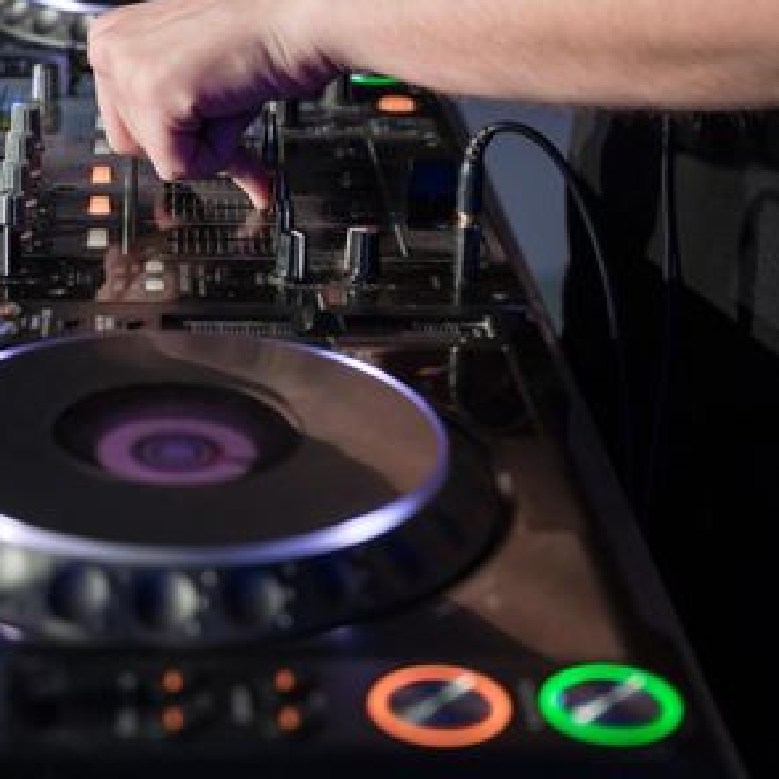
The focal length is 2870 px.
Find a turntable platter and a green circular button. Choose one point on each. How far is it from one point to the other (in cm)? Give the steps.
Turntable platter: at (170, 488), depth ~ 86.0 cm
Green circular button: at (610, 706), depth ~ 81.2 cm
Difference in the image plane ~ 14.0 cm
Depth difference = 86.0 - 81.2 = 4.8 cm
Straight-line distance = sqrt(difference in the image plane**2 + depth difference**2) = sqrt(14.0**2 + 4.8**2) = 14.8 cm
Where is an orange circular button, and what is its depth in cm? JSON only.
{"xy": [438, 706], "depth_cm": 80.5}
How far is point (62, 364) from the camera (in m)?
0.945
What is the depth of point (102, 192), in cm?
118.3
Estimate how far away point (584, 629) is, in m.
0.847
